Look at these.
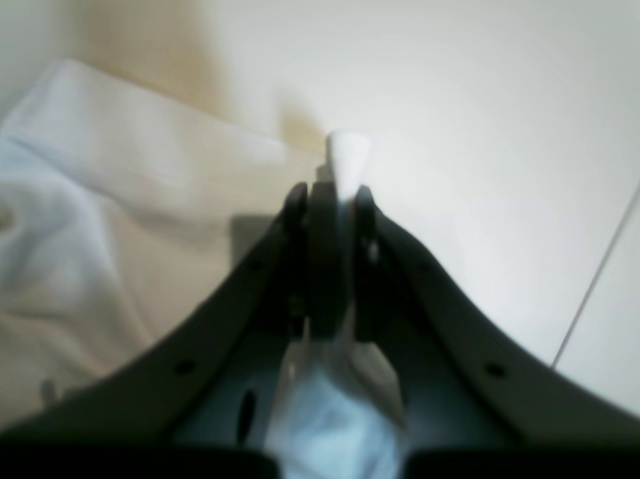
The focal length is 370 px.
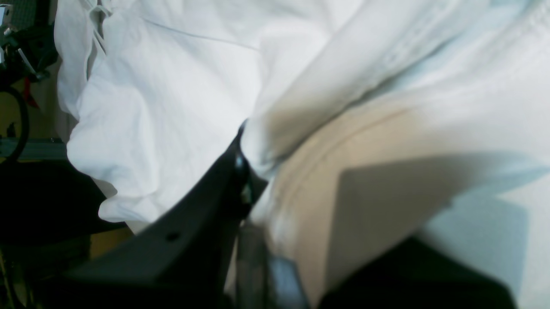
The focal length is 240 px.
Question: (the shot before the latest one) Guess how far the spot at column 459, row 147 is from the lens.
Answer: ~143 mm.

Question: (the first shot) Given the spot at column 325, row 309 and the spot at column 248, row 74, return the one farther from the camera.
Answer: The spot at column 248, row 74.

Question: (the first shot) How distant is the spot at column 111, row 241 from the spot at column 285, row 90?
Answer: ~92 mm.

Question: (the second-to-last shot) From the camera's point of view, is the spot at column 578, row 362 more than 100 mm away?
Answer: Yes.

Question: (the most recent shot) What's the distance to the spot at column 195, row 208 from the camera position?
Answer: ~67 mm.

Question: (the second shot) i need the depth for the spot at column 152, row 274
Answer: ~46 mm.

